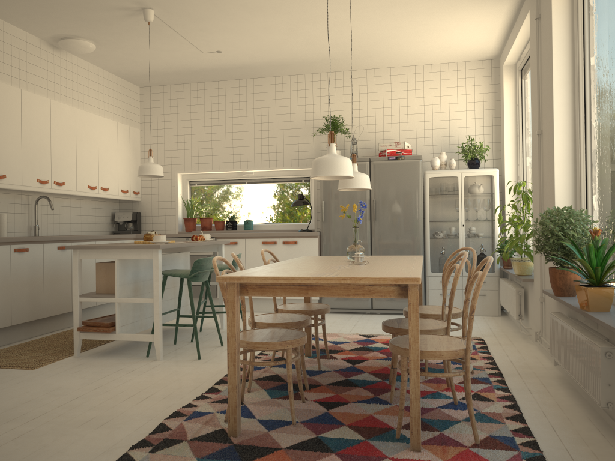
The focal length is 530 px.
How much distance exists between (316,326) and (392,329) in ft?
2.64

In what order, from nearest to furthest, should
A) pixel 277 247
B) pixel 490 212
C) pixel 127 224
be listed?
pixel 490 212 → pixel 277 247 → pixel 127 224

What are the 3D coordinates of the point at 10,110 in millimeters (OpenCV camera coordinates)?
(-2731, -1066, 4897)

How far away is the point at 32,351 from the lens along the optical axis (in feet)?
14.1

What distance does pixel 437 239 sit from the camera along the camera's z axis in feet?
19.2

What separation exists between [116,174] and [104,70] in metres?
1.25

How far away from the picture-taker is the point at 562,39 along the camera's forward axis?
361cm

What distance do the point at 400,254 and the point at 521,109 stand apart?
2.04 m

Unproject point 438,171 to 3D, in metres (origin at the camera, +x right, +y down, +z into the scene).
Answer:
(1.43, -0.61, 5.84)

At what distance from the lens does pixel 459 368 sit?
3.56 meters

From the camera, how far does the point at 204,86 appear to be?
6932 mm

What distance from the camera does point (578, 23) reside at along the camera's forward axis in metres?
3.52

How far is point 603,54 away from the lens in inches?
123

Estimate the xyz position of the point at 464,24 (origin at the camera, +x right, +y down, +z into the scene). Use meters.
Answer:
(1.50, -1.93, 5.10)

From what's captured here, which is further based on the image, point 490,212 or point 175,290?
point 490,212

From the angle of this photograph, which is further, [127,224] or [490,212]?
[127,224]

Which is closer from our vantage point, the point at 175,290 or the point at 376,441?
the point at 376,441

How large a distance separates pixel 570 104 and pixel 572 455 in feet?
7.71

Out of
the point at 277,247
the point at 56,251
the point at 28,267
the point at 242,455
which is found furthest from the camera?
the point at 277,247

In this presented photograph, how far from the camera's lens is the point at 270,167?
22.1 ft

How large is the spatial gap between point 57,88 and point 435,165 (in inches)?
161

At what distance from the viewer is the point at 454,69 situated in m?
6.25

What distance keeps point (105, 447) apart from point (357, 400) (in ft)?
4.29
